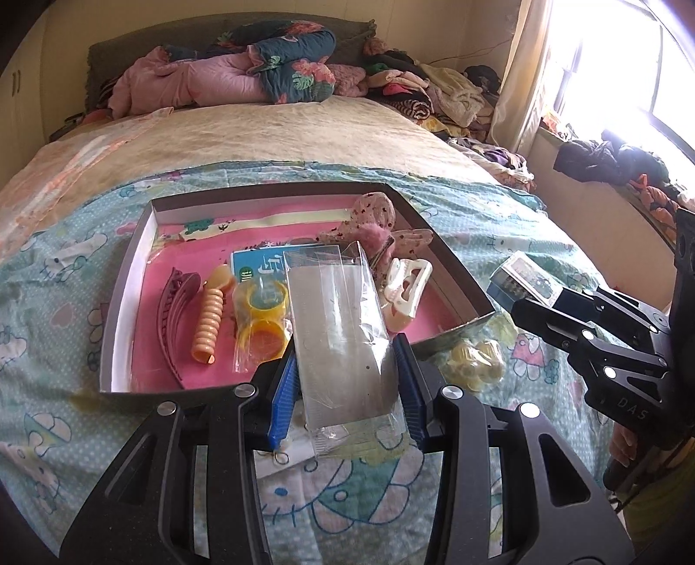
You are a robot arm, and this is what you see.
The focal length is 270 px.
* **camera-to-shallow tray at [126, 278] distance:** 16.9 cm
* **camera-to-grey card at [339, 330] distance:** 10.8 cm
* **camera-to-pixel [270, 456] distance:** 12.1 cm
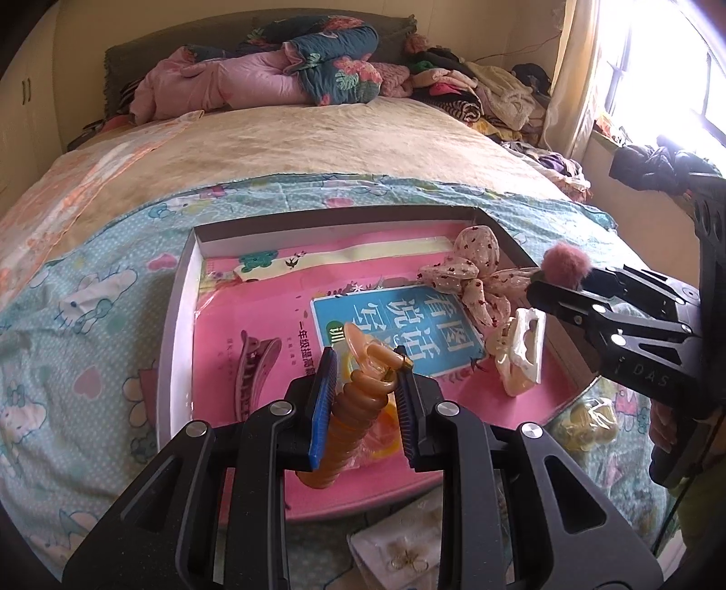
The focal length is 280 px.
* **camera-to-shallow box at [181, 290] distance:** 17.2 cm
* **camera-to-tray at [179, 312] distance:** 16.4 cm
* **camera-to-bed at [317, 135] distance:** 53.2 cm
